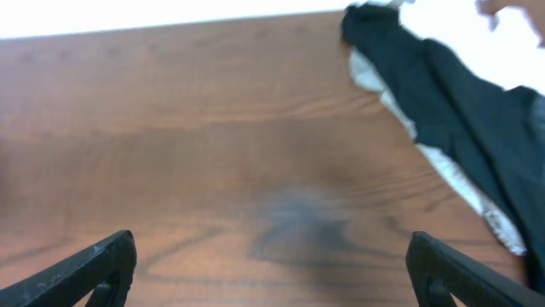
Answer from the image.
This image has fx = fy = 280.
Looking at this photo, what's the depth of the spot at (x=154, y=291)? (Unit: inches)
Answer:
12.2 inches
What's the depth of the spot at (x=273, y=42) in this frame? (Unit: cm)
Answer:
58.6 centimetres
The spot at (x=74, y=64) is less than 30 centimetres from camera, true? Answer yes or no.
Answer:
no
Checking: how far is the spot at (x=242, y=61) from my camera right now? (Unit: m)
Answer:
0.551 metres
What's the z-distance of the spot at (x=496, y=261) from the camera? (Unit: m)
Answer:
0.308 metres
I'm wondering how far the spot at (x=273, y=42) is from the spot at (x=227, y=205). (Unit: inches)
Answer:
15.0 inches
